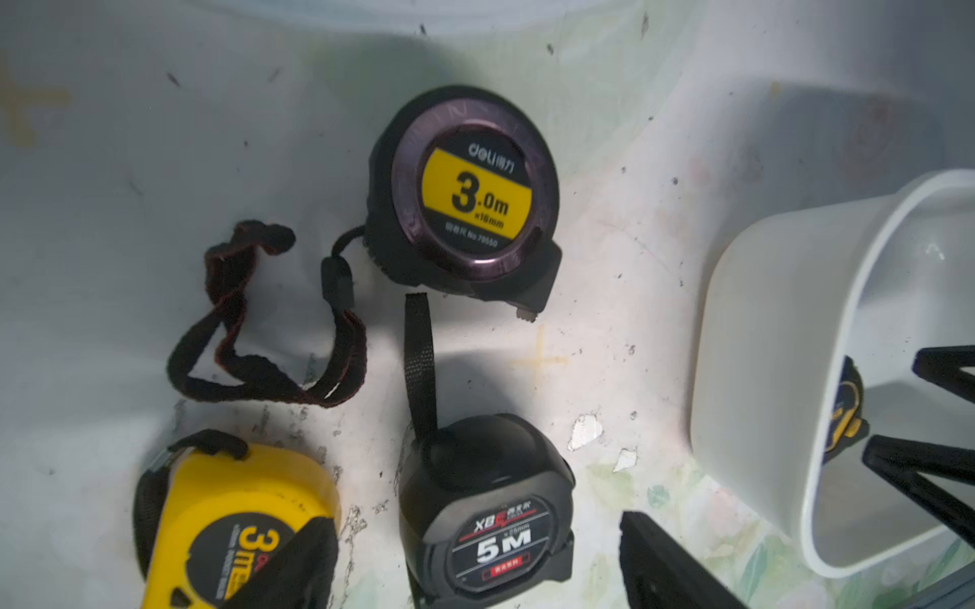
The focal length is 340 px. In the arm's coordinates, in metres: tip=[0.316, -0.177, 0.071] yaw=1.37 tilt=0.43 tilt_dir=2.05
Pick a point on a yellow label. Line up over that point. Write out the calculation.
Yellow label: at (464, 194)
Where the gripper would land: (449, 460)
Error right in the image ~ 0.004 m
Error up in the image ~ 0.084 m
Image right, in the arm's axes = (cos(yaw), sin(yaw)) = (cos(1.37), sin(1.37)) = (0.199, 0.980)
Image up, in the arm's axes = (-sin(yaw), cos(yaw)) = (-0.980, 0.199)
Move = error right * image right + error up * image up = 0.004 * (0.199, 0.980) + 0.084 * (-0.980, 0.199) = (-0.082, 0.021) m
Goal = tip + move = (0.316, -0.177) + (-0.082, 0.021) = (0.234, -0.156) m
Distance to move = sqrt((-0.082)**2 + 0.021**2) = 0.085 m
Already lined up (within 0.02 m)? 0.085 >= 0.02, so no
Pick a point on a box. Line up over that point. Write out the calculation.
Box: at (791, 369)
Where the gripper would land: (449, 460)
Error right in the image ~ 0.131 m
Error up in the image ~ 0.026 m
Image right, in the arm's axes = (cos(yaw), sin(yaw)) = (cos(1.37), sin(1.37)) = (0.199, 0.980)
Image up, in the arm's axes = (-sin(yaw), cos(yaw)) = (-0.980, 0.199)
Move = error right * image right + error up * image up = 0.131 * (0.199, 0.980) + 0.026 * (-0.980, 0.199) = (0.001, 0.134) m
Goal = tip + move = (0.316, -0.177) + (0.001, 0.134) = (0.317, -0.043) m
Distance to move = sqrt(0.001**2 + 0.134**2) = 0.134 m
Already lined up (within 0.02 m)? 0.134 >= 0.02, so no
